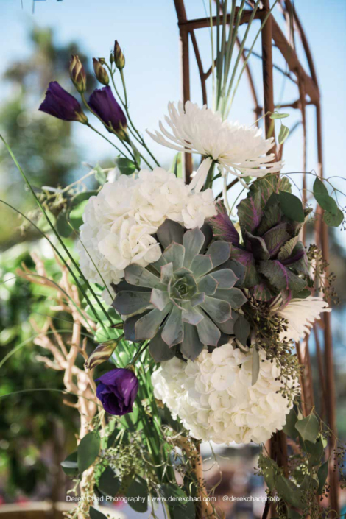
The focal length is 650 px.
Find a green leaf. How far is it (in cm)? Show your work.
Position in the image: (327, 204)
Endpoints: (315, 179), (338, 226)
Size in the image = √((338 - 315)² + (226 - 179)²) = 52 px
Actual size ≈ 5.4 cm
Distance from the camera = focal length · actual size / size in the image = 650 · 5.4 / 52 = 67.5 cm
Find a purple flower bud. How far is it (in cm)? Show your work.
Position in the image: (109, 111)
Endpoints: (96, 90), (126, 139)
Size in the image = √((126 - 96)² + (139 - 90)²) = 57 px
Actual size ≈ 6.5 cm
Distance from the camera = focal length · actual size / size in the image = 650 · 6.5 / 57 = 74.1 cm
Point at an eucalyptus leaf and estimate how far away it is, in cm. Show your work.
Position in the image: (87, 450)
Endpoints: (80, 471), (94, 432)
Size in the image = √((94 - 80)² + (471 - 432)²) = 41 px
Actual size ≈ 4.9 cm
Distance from the camera = focal length · actual size / size in the image = 650 · 4.9 / 41 = 77.7 cm
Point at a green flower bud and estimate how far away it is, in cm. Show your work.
Position in the image: (78, 74)
Endpoints: (73, 55), (82, 93)
Size in the image = √((82 - 73)² + (93 - 55)²) = 39 px
Actual size ≈ 4.3 cm
Distance from the camera = focal length · actual size / size in the image = 650 · 4.3 / 39 = 71.7 cm
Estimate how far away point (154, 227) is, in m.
0.635
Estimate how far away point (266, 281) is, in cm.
64.8
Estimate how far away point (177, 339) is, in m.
0.611
